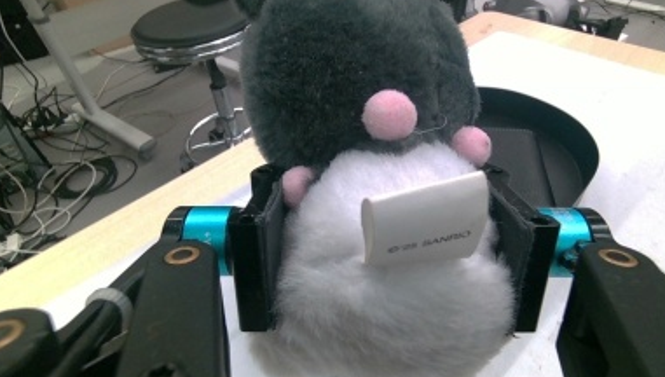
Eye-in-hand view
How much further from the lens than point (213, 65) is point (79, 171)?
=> about 38.5 cm
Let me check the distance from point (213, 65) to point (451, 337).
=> about 99.9 cm
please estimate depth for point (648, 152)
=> about 32.3 cm
